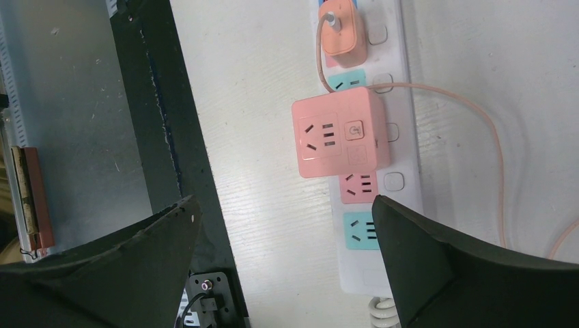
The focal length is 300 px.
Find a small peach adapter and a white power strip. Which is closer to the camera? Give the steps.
Small peach adapter: pixel (341, 133), depth ≈ 20.5 cm
White power strip: pixel (384, 67), depth ≈ 24.3 cm
Depths: 20.5 < 24.3
Answer: small peach adapter
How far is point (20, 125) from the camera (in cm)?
59.4
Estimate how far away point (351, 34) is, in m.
0.213
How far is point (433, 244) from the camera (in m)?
0.088
